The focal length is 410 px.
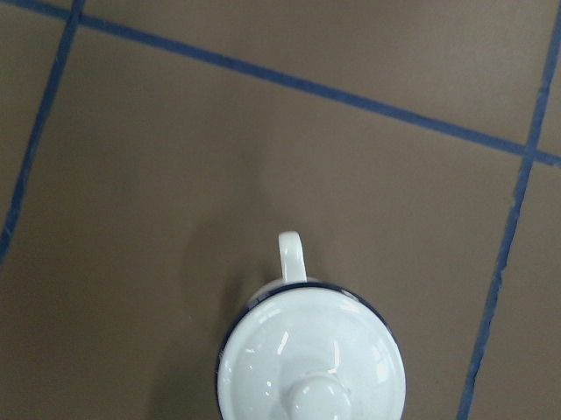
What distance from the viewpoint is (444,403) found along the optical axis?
0.333 m

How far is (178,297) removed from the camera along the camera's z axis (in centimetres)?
32.9

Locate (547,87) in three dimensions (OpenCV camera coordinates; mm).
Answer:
(229, -107, 349)

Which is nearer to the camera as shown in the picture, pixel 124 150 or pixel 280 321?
pixel 280 321

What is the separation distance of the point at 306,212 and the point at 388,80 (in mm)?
132

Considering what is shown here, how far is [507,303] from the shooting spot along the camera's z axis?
0.339 metres

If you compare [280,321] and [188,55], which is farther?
[188,55]

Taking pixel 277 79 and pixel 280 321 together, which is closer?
pixel 280 321

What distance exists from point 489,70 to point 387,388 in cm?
28.0

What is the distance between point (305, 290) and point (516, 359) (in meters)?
0.231

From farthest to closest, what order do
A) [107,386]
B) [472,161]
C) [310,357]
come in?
1. [472,161]
2. [107,386]
3. [310,357]

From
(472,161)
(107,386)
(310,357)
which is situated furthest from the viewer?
(472,161)

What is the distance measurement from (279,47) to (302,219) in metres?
0.146

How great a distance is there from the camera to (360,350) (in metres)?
0.215

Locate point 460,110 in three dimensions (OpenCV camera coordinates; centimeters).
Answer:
(15.2, -8.6, 34.6)

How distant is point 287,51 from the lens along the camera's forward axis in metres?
0.342

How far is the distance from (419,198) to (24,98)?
1.103 ft

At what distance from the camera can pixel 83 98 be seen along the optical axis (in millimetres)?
335

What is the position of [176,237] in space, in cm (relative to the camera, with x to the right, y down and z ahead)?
(-8.5, 2.0, 33.2)

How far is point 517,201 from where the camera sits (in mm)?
344

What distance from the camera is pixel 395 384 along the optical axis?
0.717 ft

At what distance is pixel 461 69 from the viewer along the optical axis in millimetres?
347

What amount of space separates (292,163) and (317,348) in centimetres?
16.8
